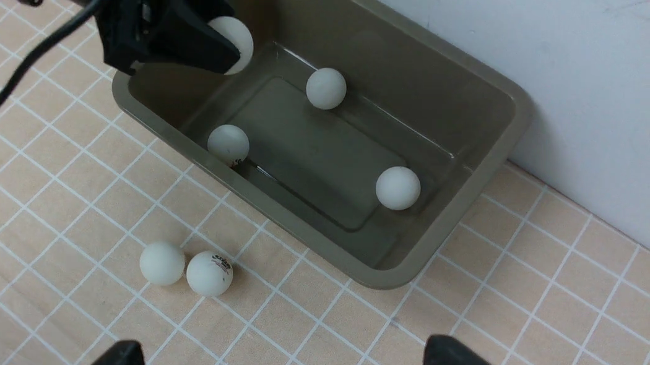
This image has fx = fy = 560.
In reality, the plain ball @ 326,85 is forty millimetres wide.
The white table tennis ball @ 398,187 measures forty millimetres across.
